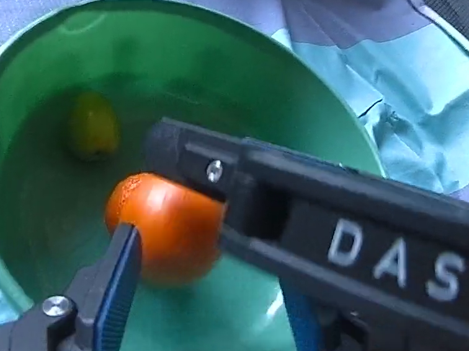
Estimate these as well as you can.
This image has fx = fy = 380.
- Suppose a fan blew on the green bowl at column 13, row 130 from the side that faces the centre of the picture. Which way would it get pushed, left or right?
- left
- The yellow-green fruit at column 93, row 127 never gets reached by a sideways scan starting at the image centre if the scan goes which way, right or left?
- right
